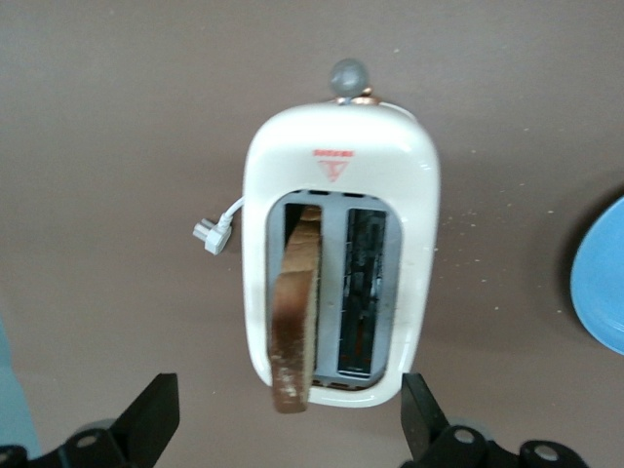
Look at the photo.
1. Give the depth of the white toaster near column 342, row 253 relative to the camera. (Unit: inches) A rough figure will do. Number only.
10
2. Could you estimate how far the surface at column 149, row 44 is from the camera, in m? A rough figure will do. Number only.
0.38
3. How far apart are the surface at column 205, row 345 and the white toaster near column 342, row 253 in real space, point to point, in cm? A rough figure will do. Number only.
32
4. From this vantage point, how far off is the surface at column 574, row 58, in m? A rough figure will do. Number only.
0.32
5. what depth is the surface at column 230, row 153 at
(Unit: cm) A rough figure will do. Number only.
41
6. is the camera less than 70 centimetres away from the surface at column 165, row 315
yes
